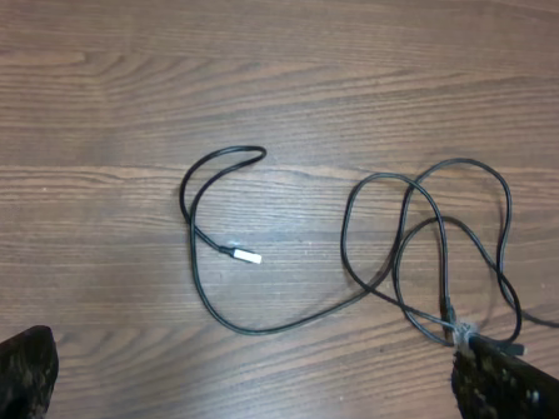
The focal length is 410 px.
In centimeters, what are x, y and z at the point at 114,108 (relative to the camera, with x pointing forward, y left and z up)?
(41.6, 17.2, 10.6)

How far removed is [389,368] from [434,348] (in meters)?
0.057

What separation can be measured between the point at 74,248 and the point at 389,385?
1.161 feet

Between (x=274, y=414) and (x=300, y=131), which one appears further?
(x=300, y=131)

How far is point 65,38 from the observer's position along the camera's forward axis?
16.36 inches

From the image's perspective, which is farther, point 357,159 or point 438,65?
point 438,65

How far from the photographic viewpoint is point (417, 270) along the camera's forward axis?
0.460 m

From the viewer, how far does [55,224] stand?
0.389 m

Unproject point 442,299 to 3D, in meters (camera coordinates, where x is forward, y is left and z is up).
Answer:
(0.461, -0.181, -0.101)

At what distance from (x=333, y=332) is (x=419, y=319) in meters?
0.101

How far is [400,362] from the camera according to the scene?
441 millimetres

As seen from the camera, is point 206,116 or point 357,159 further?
point 357,159

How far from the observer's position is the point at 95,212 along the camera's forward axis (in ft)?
1.305

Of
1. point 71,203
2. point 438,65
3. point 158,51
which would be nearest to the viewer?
point 71,203

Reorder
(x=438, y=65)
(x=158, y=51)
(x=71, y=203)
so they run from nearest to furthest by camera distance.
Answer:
(x=71, y=203) < (x=158, y=51) < (x=438, y=65)

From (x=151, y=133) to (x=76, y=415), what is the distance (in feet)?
0.930

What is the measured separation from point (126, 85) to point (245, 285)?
245 mm

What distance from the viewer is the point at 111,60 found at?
1.385 feet

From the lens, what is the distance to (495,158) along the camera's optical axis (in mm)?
501

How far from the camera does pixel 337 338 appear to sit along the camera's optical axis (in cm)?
43.1

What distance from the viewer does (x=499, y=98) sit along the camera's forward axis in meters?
0.515

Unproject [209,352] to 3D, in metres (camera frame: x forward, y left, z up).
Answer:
(0.402, 0.070, -0.142)

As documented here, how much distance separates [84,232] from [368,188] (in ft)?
0.996
